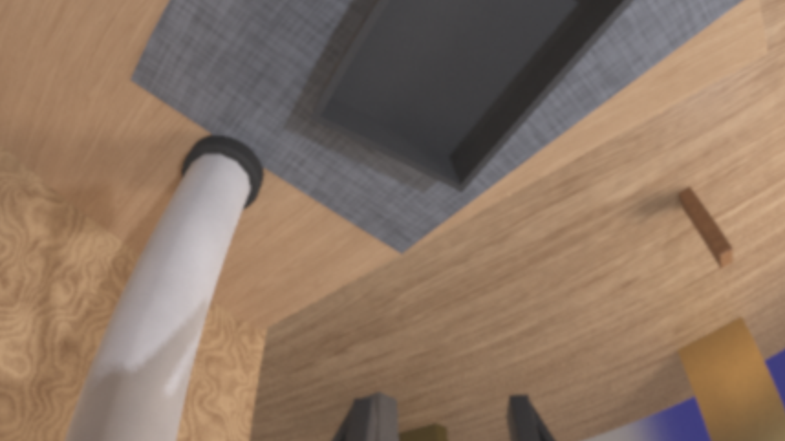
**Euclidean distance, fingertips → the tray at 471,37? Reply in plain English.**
About 30.4 cm from the tray.

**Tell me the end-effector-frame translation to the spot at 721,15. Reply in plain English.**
28.7 cm right, 17.6 cm up and 27.9 cm forward from the fingertips.

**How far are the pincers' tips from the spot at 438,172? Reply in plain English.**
Something like 27.8 cm.

